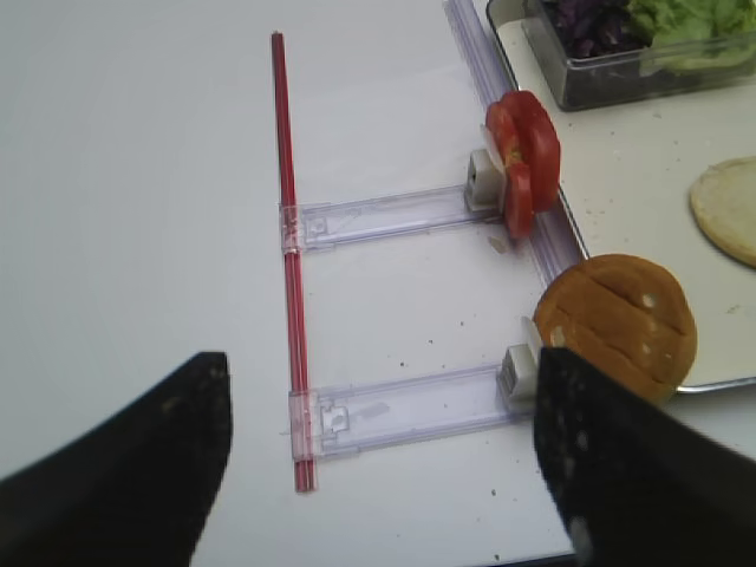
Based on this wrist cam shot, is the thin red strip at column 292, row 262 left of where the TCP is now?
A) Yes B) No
A
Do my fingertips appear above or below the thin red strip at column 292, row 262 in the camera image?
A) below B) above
A
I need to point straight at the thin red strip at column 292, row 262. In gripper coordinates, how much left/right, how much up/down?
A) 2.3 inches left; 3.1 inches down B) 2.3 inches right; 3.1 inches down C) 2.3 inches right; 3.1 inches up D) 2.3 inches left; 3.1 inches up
A
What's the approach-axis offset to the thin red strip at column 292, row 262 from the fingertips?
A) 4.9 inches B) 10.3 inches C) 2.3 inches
B
